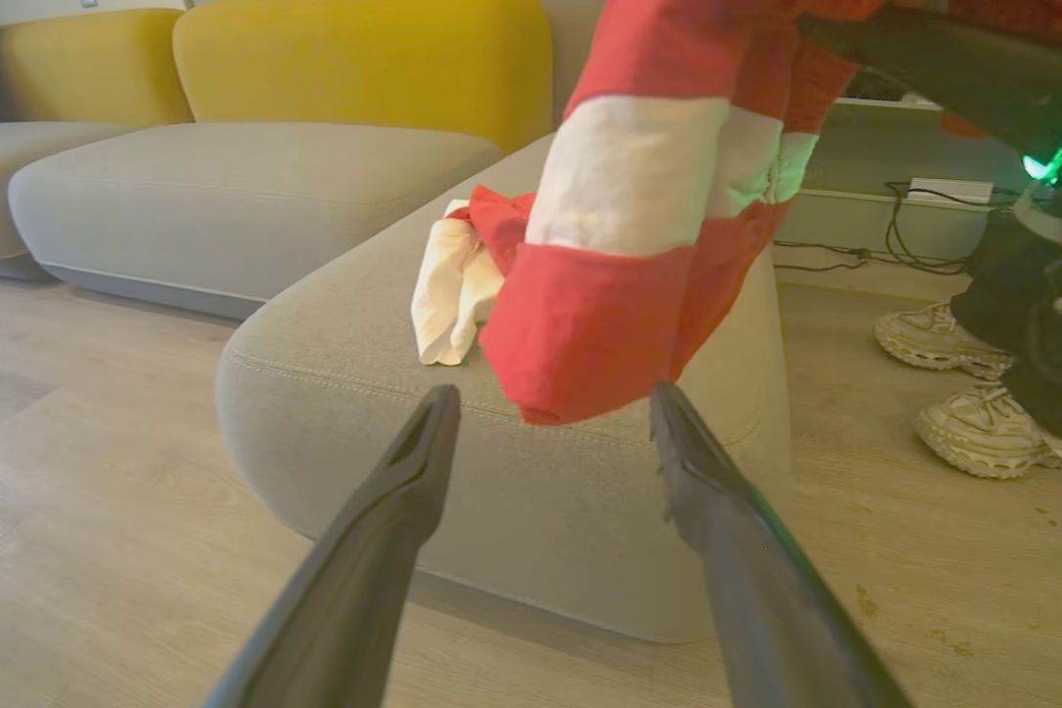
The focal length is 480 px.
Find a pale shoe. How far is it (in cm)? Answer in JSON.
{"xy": [976, 429], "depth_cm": 76.8}
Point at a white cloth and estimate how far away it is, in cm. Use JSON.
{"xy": [460, 276], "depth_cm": 44.5}
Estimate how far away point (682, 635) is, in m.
0.451
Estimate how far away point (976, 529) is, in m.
0.692
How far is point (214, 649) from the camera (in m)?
0.558
